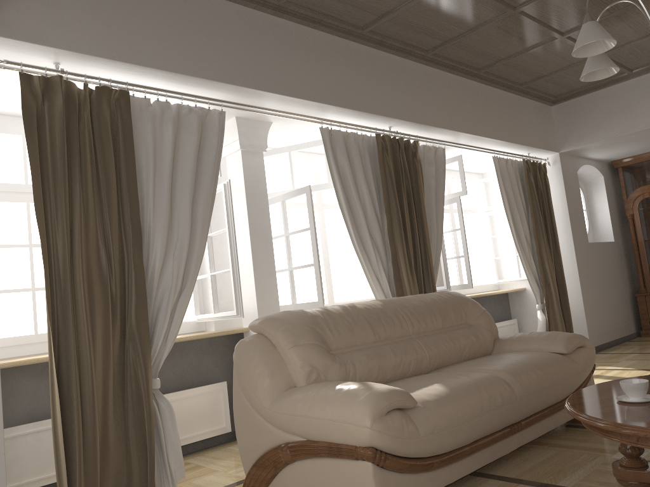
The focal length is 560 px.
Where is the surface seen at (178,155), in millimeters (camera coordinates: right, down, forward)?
(-872, -528, 3357)

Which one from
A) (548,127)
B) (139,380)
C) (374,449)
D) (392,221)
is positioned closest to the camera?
(374,449)

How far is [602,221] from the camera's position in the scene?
7310mm

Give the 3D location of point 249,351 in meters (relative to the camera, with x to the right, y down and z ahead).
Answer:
(-0.38, 0.54, 2.82)

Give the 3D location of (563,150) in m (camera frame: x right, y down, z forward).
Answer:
(2.73, -1.07, 6.45)

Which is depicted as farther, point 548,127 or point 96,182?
point 548,127

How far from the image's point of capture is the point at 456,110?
5.13 m

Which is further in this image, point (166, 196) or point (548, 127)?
point (548, 127)

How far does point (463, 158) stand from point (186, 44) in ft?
12.4

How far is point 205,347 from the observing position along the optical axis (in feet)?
13.3

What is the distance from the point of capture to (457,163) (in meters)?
6.41

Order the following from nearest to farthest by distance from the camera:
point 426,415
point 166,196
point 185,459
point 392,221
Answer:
point 426,415, point 166,196, point 185,459, point 392,221

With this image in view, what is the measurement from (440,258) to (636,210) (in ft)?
11.7

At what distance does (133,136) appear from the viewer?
3158 mm

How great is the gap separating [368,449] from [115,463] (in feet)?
4.62

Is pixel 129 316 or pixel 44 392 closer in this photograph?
pixel 129 316

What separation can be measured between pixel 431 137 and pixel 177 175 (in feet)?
8.78

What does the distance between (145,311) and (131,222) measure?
1.55 ft

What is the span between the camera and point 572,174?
665cm

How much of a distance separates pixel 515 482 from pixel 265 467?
116 centimetres

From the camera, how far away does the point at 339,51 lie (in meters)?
4.16

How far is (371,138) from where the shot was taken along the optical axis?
453cm

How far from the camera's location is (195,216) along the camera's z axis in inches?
133
